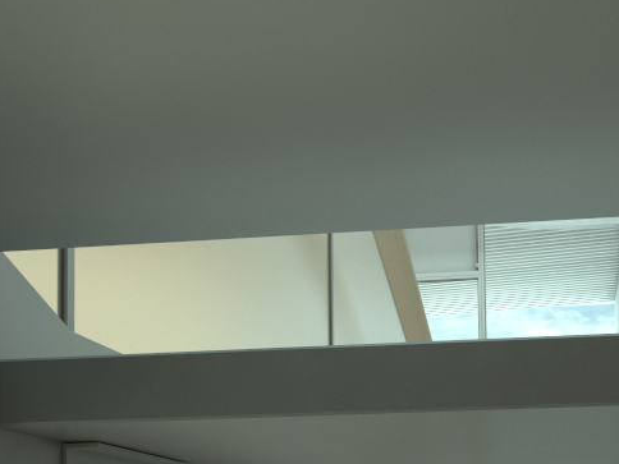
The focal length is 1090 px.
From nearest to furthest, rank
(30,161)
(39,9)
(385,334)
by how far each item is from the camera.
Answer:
(39,9) → (30,161) → (385,334)

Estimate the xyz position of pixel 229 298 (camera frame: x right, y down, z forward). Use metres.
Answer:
(-0.15, 0.13, 2.06)

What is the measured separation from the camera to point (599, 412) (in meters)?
1.06

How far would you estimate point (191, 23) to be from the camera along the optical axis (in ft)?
2.29

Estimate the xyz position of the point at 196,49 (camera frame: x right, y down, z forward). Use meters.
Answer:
(-0.07, -0.11, 0.73)

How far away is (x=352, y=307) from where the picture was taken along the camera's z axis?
10.5ft

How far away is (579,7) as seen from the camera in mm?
664

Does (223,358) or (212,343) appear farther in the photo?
(212,343)

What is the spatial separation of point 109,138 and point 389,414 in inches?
15.3

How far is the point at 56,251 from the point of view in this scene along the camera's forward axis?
1.40m

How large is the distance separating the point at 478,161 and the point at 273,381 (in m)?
0.33

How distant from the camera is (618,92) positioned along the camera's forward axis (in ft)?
2.53

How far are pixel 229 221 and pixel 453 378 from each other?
0.85ft

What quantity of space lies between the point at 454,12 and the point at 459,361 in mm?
461

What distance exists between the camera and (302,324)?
102 inches

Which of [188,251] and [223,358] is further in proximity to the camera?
[188,251]

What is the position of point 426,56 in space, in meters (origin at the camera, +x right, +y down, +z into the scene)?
(0.08, -0.11, 0.73)

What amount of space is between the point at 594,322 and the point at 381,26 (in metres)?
12.5

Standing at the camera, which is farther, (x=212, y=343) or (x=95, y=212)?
(x=212, y=343)

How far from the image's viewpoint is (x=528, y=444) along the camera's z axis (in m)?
1.35

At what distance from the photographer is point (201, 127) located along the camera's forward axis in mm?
847

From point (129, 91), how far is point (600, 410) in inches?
21.6

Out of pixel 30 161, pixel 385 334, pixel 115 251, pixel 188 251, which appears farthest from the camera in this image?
pixel 385 334
